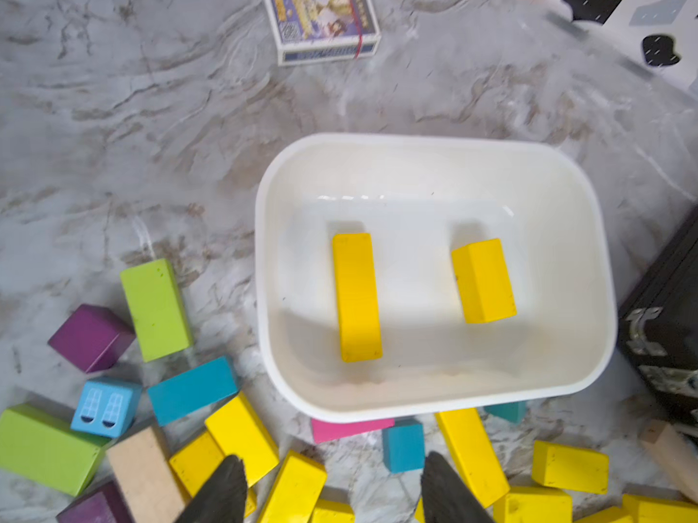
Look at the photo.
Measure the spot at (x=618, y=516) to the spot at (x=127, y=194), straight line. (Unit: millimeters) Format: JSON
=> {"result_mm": 452}
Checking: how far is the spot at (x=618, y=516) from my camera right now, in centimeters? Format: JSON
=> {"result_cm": 26.6}
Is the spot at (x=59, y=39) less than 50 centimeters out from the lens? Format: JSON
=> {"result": true}
